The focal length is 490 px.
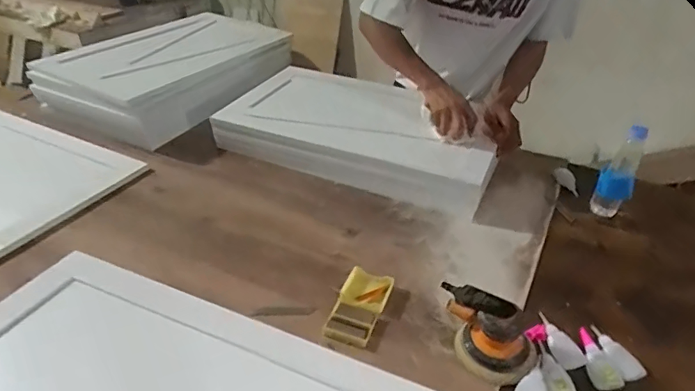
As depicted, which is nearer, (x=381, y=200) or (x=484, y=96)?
(x=381, y=200)

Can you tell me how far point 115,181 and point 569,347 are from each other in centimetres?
96.9

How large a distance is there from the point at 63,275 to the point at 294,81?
901mm

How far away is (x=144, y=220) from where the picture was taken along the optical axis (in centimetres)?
100.0

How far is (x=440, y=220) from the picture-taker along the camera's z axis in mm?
1067

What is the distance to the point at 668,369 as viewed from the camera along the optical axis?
29.67 inches

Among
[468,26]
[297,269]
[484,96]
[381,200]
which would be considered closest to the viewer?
[297,269]

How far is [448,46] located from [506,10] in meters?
0.175

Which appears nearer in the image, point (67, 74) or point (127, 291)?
point (127, 291)

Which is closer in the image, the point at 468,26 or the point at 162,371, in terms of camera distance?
the point at 162,371

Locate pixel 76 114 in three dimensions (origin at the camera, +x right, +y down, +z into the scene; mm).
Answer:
(-621, -186, 1116)

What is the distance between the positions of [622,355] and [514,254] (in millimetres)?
265

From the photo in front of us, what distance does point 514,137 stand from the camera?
1.227 meters

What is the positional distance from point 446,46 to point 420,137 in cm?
34.7

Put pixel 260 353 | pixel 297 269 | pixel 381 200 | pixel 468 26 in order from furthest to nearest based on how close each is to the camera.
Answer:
1. pixel 468 26
2. pixel 381 200
3. pixel 297 269
4. pixel 260 353

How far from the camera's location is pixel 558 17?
4.403 ft

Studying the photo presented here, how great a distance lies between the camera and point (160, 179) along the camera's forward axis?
1122 mm

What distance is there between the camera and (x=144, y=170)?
1105mm

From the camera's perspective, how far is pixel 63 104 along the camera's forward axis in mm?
1093

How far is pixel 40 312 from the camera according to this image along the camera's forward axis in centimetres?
72.3

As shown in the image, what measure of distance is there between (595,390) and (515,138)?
0.680 m

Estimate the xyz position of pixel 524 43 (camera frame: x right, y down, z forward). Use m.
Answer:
(0.498, -0.428, 1.372)

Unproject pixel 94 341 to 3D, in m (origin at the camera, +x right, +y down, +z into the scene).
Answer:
(-0.372, 0.214, 0.716)
